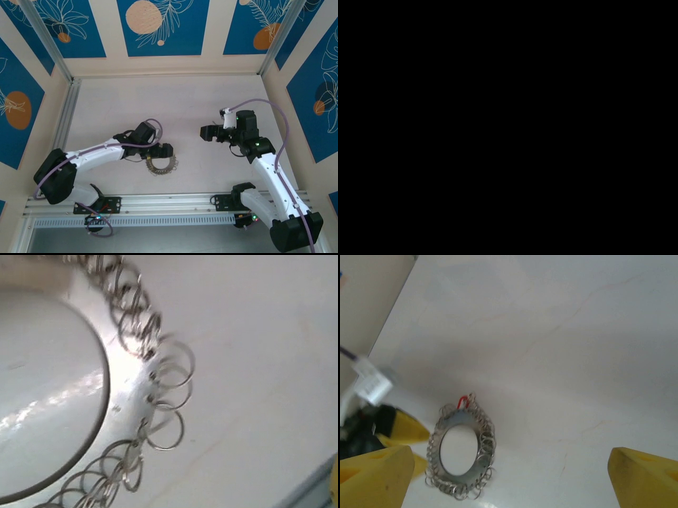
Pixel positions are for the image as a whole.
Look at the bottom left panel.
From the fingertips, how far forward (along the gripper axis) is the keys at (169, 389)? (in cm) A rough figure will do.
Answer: Around 9 cm forward.
